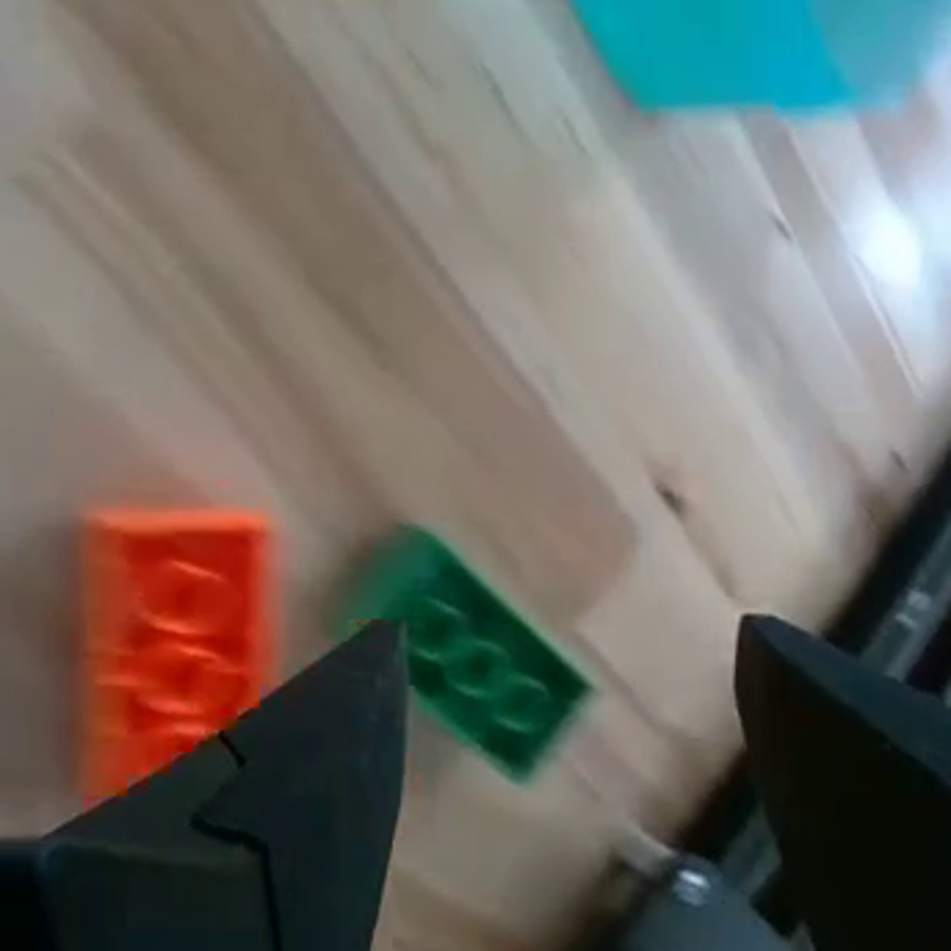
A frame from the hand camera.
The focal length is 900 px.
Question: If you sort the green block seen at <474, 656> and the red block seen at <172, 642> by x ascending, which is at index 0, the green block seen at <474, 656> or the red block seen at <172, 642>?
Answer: the red block

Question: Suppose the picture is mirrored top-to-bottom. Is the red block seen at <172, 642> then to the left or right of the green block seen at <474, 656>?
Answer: left

